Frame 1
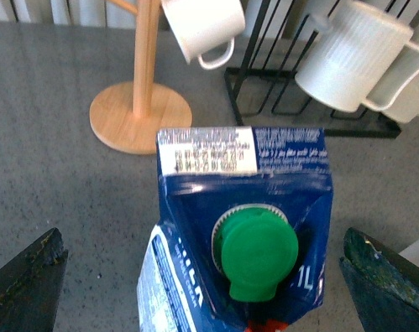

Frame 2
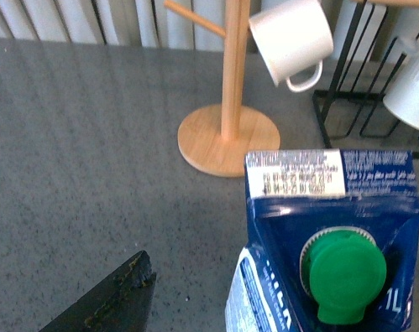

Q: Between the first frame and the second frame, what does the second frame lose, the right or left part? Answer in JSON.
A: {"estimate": "right"}
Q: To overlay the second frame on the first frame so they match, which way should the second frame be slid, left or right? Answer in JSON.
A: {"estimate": "left"}
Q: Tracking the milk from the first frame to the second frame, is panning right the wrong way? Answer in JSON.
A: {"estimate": "no"}
